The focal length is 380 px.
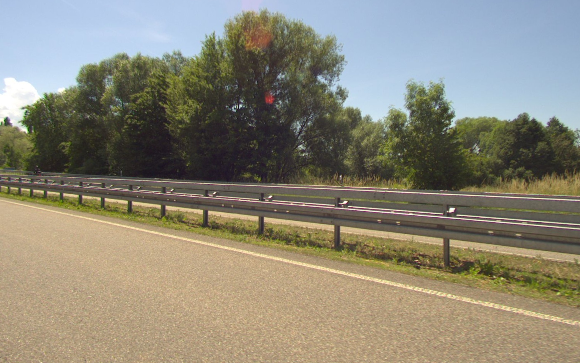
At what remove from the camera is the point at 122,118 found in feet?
137

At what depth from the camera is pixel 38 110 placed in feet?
203

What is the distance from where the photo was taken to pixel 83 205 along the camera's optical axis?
15.0 metres

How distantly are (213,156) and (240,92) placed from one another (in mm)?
6299

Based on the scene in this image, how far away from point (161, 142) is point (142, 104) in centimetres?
439

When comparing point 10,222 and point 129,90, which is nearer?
point 10,222

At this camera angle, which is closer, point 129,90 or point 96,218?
point 96,218

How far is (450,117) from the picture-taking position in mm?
20213

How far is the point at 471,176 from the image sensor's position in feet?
68.8

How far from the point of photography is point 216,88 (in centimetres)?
3570

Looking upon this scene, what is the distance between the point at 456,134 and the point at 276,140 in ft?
56.5

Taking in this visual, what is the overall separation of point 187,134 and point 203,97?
15.0ft

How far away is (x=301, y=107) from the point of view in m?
37.2

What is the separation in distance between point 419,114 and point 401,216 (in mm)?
15758

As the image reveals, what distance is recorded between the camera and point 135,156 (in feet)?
143

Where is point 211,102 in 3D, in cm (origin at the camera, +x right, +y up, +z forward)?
(-662, 649, 3171)

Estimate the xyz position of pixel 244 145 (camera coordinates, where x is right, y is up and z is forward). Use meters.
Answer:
(-4.00, 3.08, 33.20)

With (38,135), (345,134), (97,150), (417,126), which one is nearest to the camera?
(417,126)

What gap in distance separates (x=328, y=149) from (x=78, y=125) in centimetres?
3243

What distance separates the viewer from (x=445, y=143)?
68.1ft

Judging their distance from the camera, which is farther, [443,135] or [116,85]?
[116,85]

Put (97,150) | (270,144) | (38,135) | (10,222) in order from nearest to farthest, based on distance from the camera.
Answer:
1. (10,222)
2. (270,144)
3. (97,150)
4. (38,135)

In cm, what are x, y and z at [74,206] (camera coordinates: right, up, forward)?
(-828, -92, 1453)
